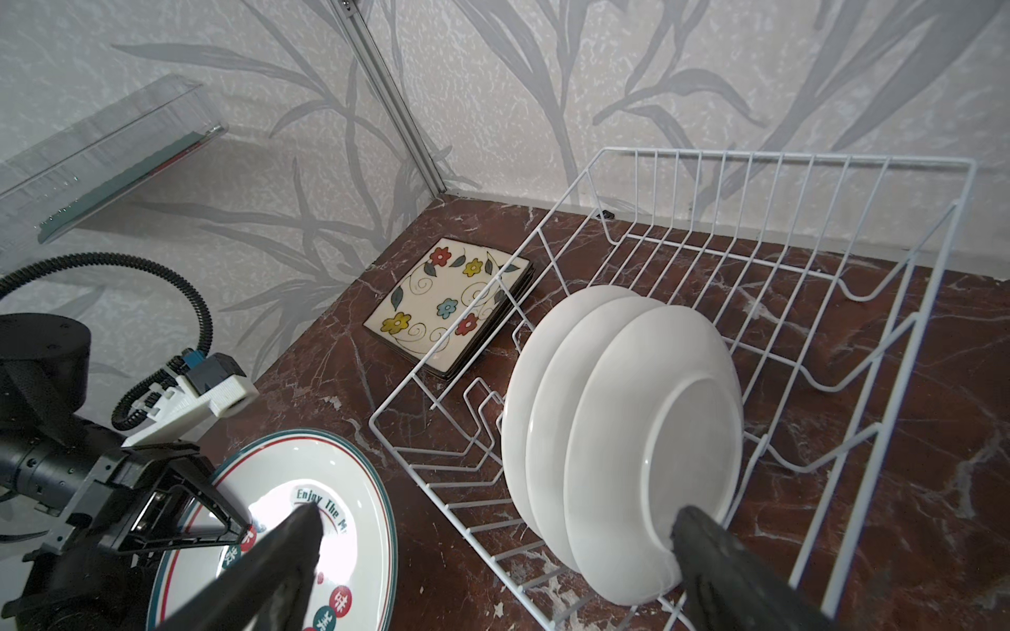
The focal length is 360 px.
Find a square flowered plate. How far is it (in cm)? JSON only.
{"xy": [412, 318], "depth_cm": 55.6}
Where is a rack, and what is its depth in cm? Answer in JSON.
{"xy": [738, 235], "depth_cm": 47.8}
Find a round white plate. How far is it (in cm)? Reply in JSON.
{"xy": [296, 467], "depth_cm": 30.9}
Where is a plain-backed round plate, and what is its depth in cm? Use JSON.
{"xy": [657, 428], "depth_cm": 21.6}
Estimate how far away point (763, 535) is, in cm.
28.5
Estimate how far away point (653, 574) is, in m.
0.234
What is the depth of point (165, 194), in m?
0.568
